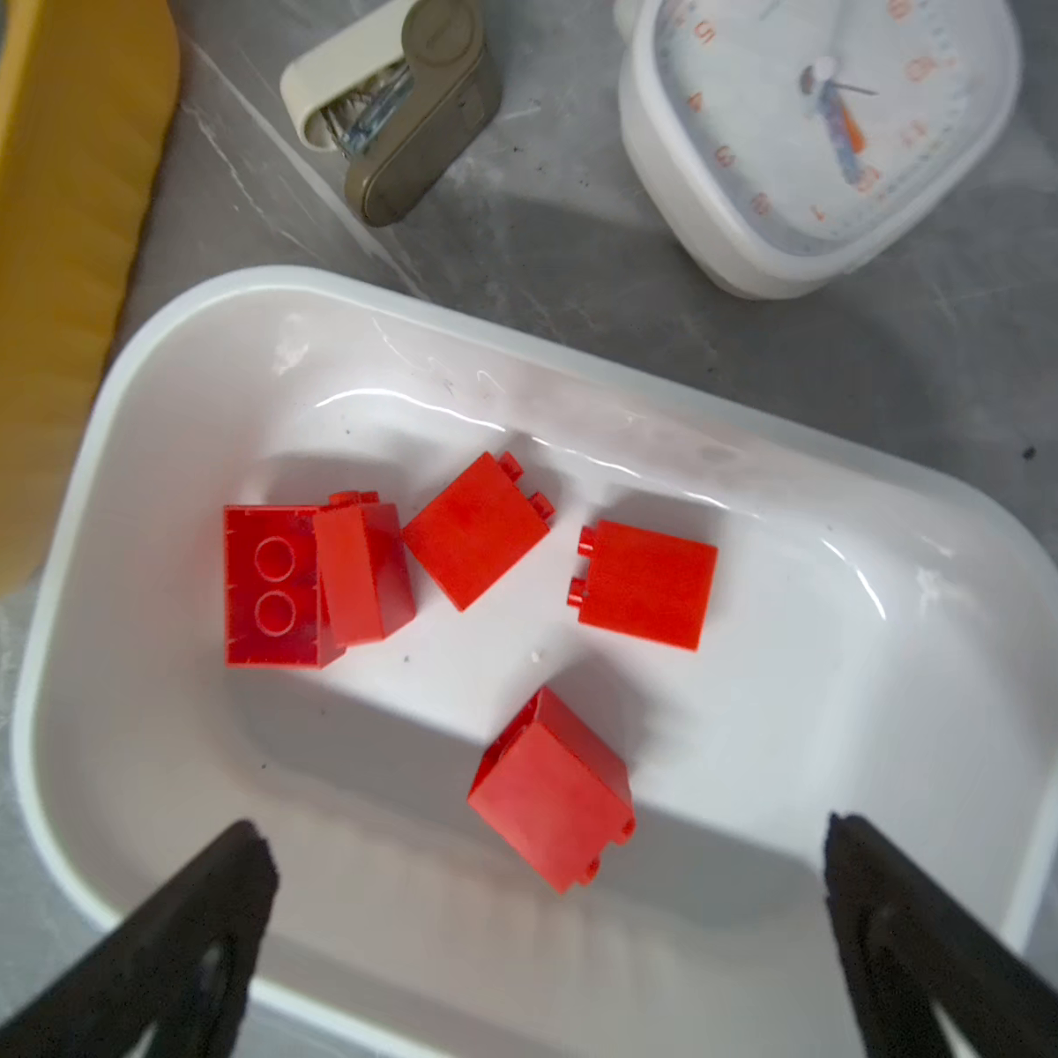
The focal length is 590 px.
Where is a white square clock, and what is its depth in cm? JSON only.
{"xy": [823, 137], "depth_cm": 16.3}
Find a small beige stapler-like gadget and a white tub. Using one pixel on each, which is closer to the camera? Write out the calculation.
Small beige stapler-like gadget: pixel (400, 118), depth ≈ 18.1 cm
White tub: pixel (941, 513), depth ≈ 14.6 cm
Depths: 14.6 < 18.1
Answer: white tub
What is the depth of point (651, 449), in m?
0.188
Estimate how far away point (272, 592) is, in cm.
18.8
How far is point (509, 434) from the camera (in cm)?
20.3
